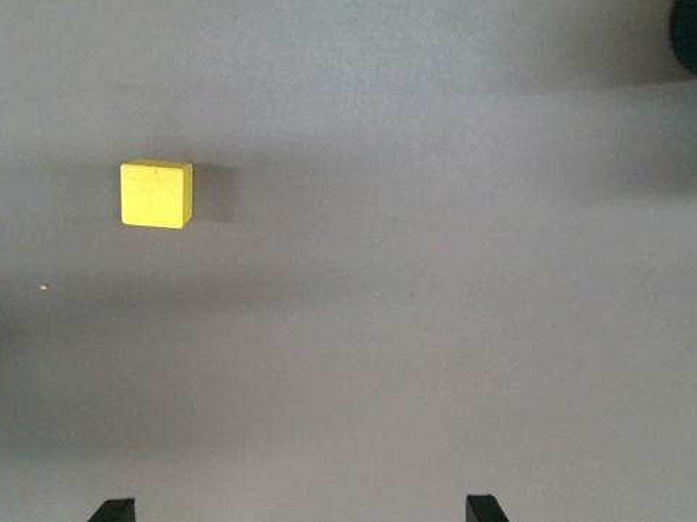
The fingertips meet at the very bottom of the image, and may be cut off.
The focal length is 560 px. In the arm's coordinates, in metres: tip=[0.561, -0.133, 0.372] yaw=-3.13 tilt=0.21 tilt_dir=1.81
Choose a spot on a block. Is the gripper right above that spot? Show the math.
Block: at (154, 194)
Spot straight below the gripper: (303, 238)
Error right in the picture: about -0.116 m
Error up in the picture: about 0.049 m
Picture right, in the arm's axes = (cos(yaw), sin(yaw)) = (cos(-3.13), sin(-3.13)) = (-1.000, -0.012)
Picture up, in the arm's axes = (-sin(yaw), cos(yaw)) = (0.012, -1.000)
Move = error right * picture right + error up * picture up = -0.116 * (-1.000, -0.012) + 0.049 * (0.012, -1.000) = (0.117, -0.048) m
New position = tip + move = (0.561, -0.133) + (0.117, -0.048) = (0.678, -0.181) m
Length of the move = sqrt(0.117^2 + (-0.048)^2) = 0.126 m
Lined up (within 0.02 m)? 0.126 >= 0.02, so no
